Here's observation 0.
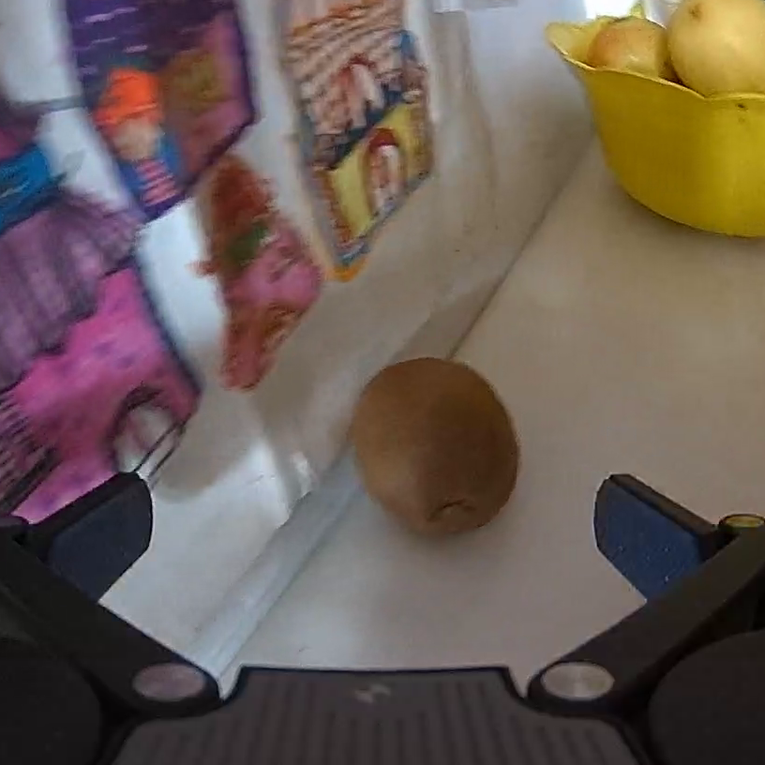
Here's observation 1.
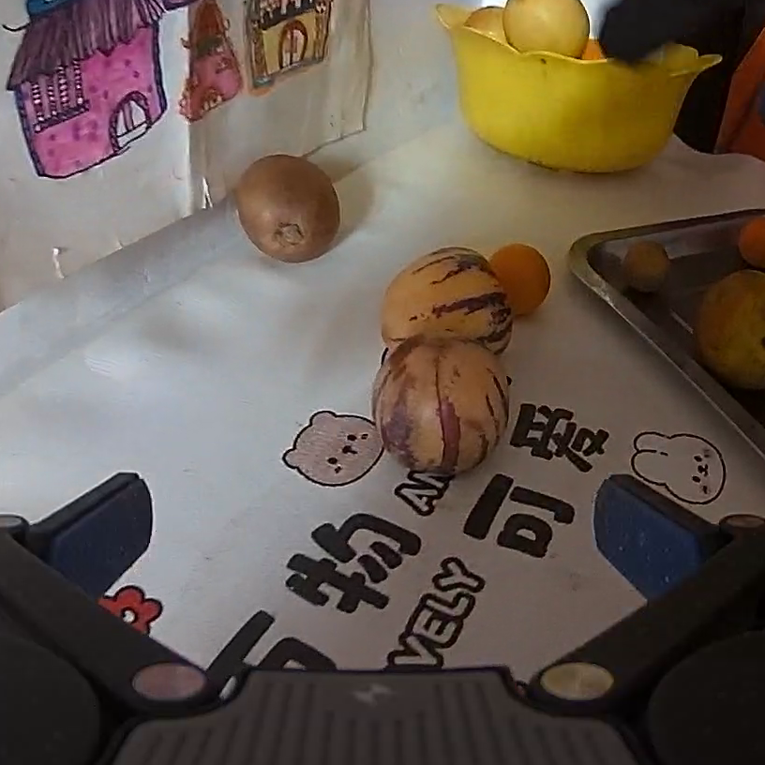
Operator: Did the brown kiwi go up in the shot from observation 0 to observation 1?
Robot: yes
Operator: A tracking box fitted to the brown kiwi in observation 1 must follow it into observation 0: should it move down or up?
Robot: down
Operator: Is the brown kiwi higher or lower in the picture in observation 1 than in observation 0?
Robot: higher
